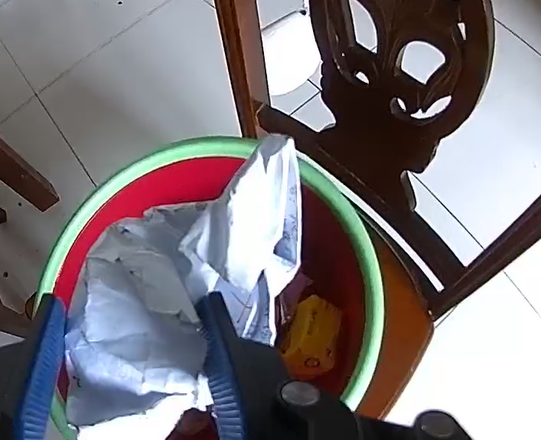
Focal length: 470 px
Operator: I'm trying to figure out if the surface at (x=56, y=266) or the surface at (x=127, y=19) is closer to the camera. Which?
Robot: surface at (x=56, y=266)
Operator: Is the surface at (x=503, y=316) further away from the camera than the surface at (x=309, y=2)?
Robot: Yes
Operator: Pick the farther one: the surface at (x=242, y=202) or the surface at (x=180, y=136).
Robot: surface at (x=180, y=136)
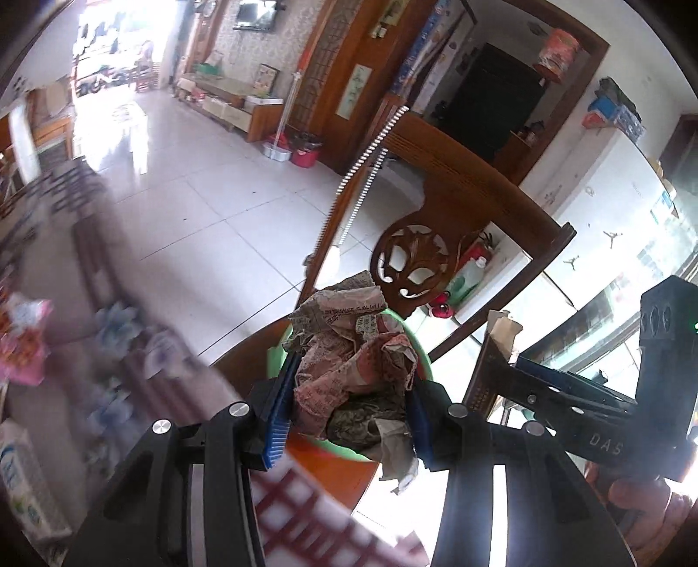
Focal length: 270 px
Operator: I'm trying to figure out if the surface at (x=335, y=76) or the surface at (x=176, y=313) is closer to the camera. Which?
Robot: surface at (x=176, y=313)
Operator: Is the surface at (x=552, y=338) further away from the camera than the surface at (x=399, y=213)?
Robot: No
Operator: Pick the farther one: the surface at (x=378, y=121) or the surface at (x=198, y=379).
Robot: surface at (x=378, y=121)
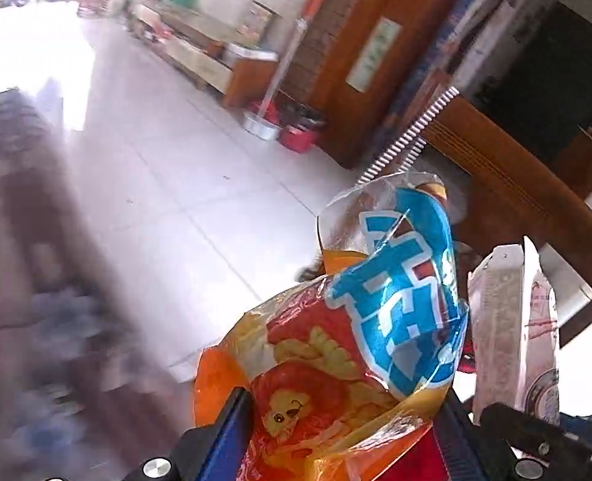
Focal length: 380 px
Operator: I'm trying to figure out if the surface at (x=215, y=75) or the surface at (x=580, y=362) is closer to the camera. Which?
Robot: surface at (x=580, y=362)
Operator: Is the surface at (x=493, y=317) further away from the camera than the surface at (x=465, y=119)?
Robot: No
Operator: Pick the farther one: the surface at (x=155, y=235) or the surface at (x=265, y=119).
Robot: surface at (x=265, y=119)
